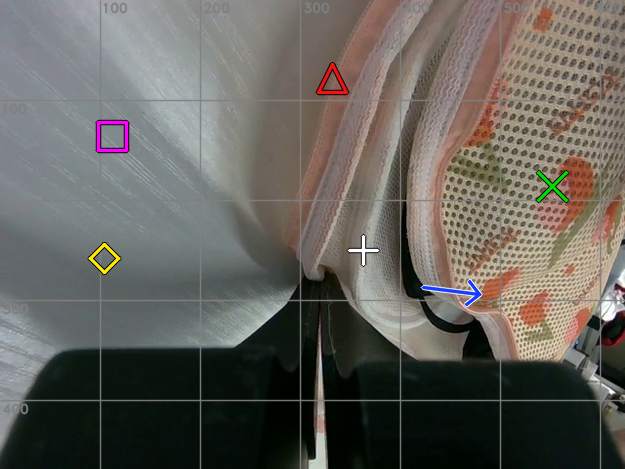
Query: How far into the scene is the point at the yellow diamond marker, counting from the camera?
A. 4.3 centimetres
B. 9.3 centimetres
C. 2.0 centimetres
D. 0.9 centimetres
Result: B
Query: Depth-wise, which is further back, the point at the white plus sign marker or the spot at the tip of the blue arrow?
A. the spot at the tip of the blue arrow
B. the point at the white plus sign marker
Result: A
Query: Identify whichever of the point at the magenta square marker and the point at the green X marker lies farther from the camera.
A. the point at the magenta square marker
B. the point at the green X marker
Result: B
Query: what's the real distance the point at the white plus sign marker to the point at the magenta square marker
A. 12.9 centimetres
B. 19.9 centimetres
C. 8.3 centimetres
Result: C
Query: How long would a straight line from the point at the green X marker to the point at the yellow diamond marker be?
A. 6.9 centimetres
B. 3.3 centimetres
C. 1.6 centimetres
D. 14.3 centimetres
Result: D
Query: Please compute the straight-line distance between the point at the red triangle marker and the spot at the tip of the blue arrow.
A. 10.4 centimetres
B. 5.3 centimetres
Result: A
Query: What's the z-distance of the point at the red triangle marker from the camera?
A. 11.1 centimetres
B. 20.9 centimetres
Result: A
